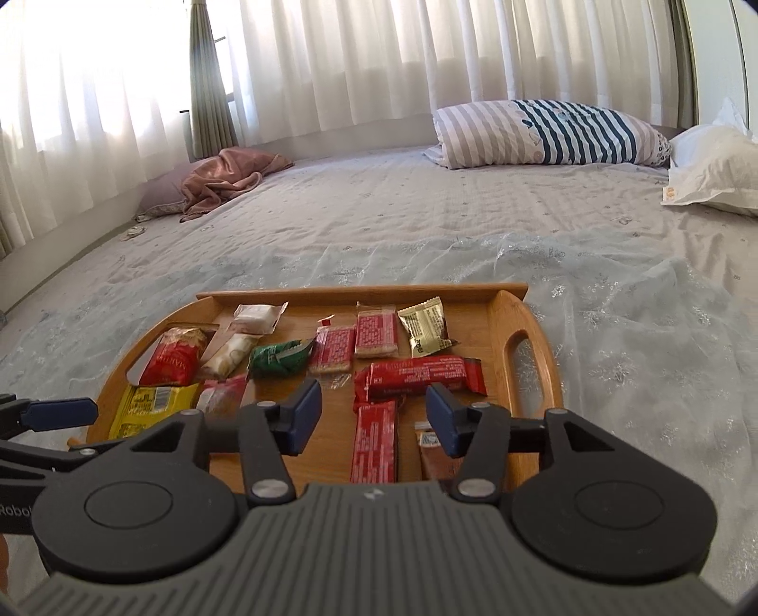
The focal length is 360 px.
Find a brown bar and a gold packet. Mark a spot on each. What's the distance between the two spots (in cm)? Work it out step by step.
Brown bar: pixel (434, 457), depth: about 18.5 cm
Gold packet: pixel (425, 326), depth: about 29.3 cm
Gap across the image: about 6.8 cm
Depth gap = 29.3 - 18.5 = 10.8 cm
Distance = sqrt(gap across the image^2 + depth gap^2) = sqrt(6.8^2 + 10.8^2) = 12.8 cm
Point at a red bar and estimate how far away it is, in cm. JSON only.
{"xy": [374, 442], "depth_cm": 19.7}
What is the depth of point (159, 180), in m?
1.150
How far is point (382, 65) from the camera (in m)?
1.304
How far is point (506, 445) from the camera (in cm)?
7.1
